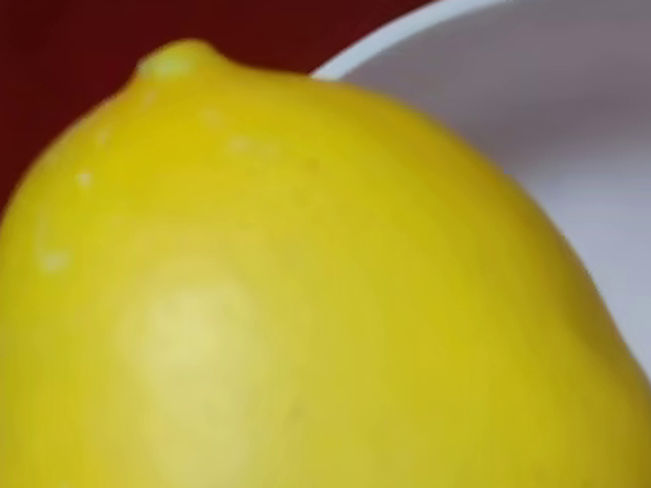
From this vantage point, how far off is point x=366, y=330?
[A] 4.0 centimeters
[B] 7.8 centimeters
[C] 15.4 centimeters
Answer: B
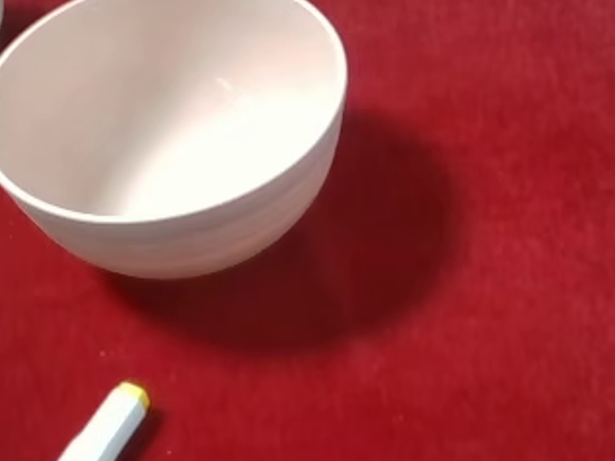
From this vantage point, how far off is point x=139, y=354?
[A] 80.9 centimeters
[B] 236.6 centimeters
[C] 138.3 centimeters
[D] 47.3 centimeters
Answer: D
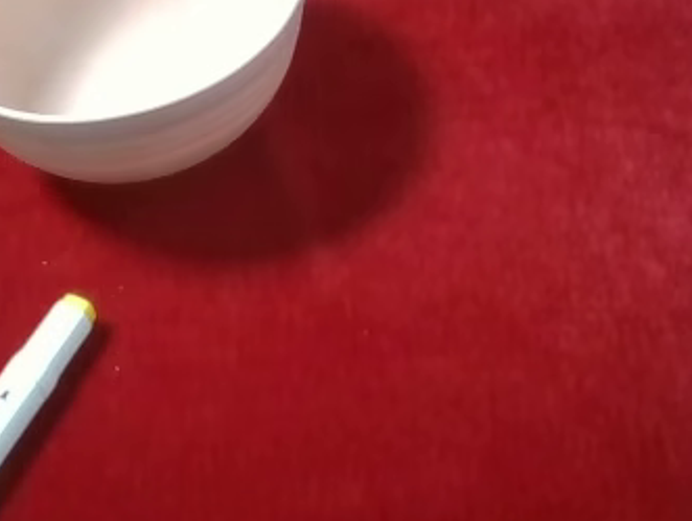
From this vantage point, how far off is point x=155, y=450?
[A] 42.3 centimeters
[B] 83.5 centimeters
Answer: A
